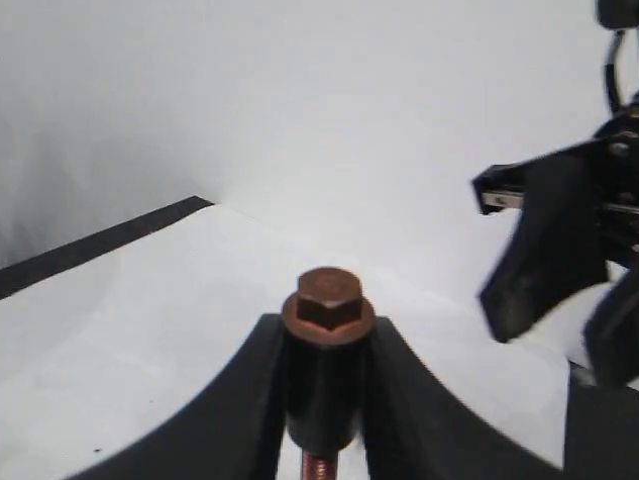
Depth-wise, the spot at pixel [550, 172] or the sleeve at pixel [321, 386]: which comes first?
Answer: sleeve at pixel [321, 386]
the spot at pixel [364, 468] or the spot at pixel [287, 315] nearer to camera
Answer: spot at pixel [287, 315]
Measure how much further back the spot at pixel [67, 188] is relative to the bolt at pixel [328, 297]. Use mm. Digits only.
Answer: 932
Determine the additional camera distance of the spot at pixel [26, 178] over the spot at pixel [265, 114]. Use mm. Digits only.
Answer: 308
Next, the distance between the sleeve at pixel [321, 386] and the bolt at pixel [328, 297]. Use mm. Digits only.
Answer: 20
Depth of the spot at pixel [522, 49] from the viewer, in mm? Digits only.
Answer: 574
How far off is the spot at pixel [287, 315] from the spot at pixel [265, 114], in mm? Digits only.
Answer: 696
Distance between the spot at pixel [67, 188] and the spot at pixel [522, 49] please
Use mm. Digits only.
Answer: 894
